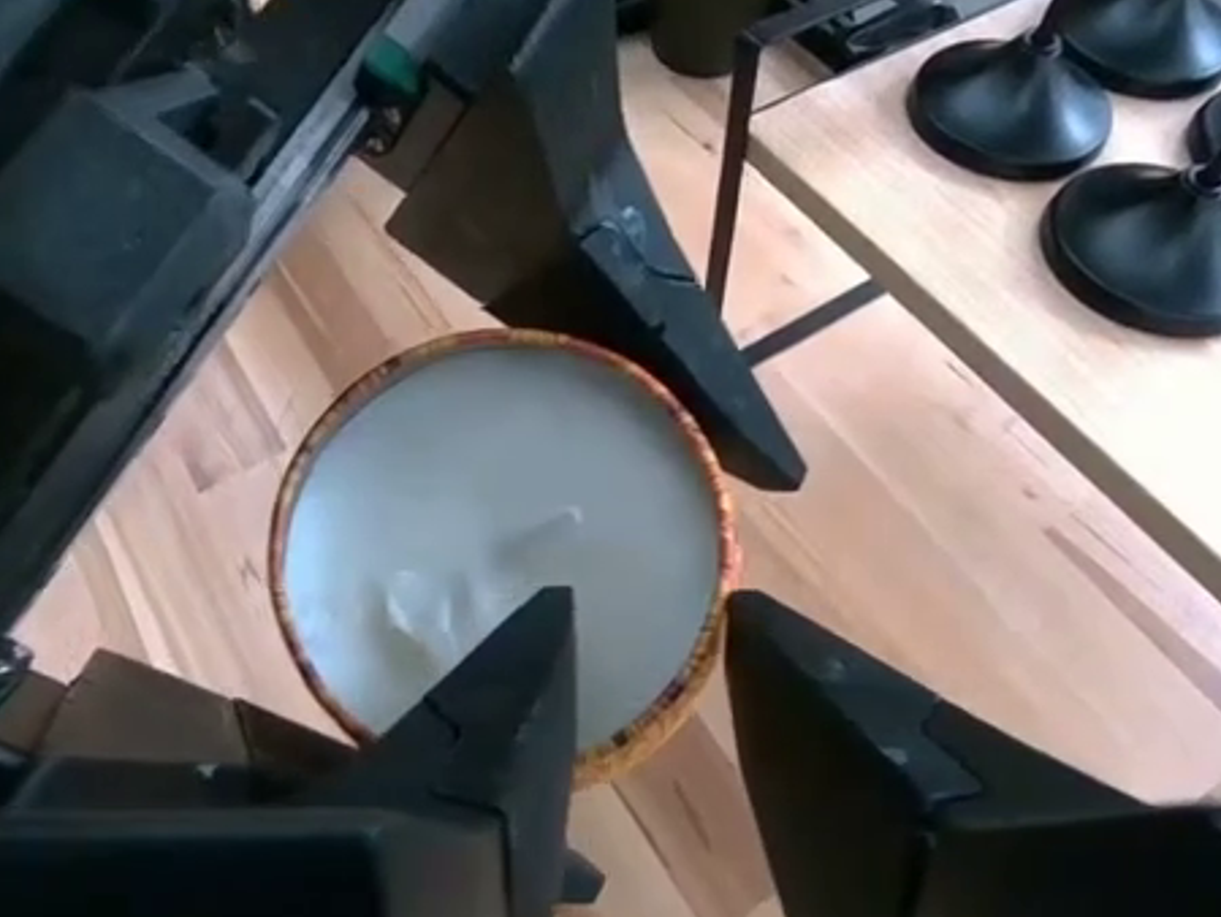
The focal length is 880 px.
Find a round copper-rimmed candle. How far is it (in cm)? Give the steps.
Position in the image: (497, 535)
Endpoints: (277, 499), (728, 592)
Size in pixels = sqrt((728 - 277)^2 + (592 - 499)^2) = 460 px
Physical size: about 6.3 cm
Depth = focal length * physical size / size in pixels = 880 * 6.3 / 460 = 12.1 cm
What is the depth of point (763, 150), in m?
0.306
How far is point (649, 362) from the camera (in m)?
0.126
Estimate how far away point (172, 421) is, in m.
0.413
